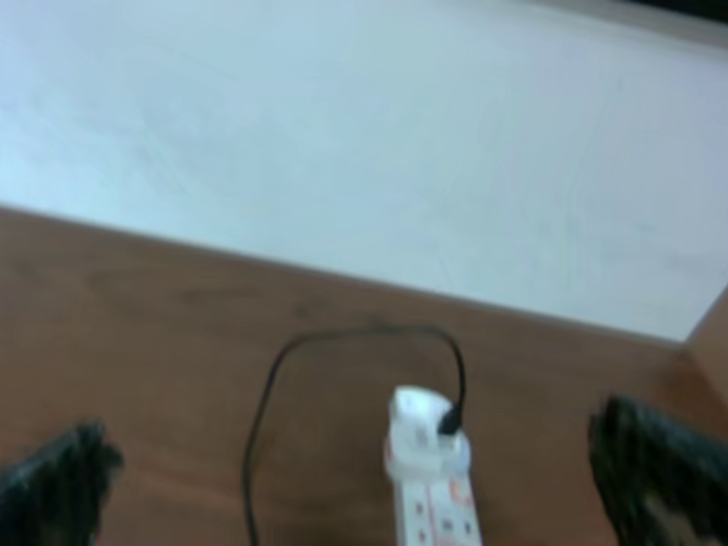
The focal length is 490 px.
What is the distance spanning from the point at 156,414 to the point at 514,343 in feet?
1.417

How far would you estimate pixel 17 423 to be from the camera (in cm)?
39.2

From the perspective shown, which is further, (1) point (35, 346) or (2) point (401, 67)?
(2) point (401, 67)

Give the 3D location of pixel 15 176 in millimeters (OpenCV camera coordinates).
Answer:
(-443, -123, 595)

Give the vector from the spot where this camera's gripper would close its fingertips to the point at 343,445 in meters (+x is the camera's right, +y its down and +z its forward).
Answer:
(-0.013, 0.124, 0.359)

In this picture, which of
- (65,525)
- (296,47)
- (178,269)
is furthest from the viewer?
(178,269)

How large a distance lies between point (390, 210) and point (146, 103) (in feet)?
1.035

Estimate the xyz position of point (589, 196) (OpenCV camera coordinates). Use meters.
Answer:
(0.276, -0.094, 0.620)

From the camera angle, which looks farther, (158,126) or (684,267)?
(684,267)

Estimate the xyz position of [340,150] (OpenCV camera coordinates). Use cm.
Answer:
(-2.9, -14.5, 58.4)

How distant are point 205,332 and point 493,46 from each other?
1.418 ft

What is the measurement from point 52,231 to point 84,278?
4.30 inches

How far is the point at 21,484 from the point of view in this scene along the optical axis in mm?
70

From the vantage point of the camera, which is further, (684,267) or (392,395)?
(684,267)

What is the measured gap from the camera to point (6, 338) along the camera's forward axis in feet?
1.489

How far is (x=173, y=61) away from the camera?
52.3cm

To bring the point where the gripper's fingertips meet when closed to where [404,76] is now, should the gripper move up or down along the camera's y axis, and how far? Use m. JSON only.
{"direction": "up", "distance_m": 0.249}

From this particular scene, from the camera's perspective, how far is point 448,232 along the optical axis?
2.125ft

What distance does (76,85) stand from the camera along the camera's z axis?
1.753 feet

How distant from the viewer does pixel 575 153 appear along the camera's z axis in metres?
0.590

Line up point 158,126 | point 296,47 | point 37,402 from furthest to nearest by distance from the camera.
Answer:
point 158,126 → point 296,47 → point 37,402

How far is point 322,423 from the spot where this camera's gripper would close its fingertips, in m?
0.389

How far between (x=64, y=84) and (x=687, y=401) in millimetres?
833

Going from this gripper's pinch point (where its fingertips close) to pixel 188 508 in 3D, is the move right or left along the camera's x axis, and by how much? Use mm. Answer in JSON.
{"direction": "left", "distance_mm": 130}

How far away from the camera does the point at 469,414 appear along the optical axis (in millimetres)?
521

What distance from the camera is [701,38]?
517 millimetres

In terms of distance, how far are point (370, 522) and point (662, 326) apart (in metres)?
0.550
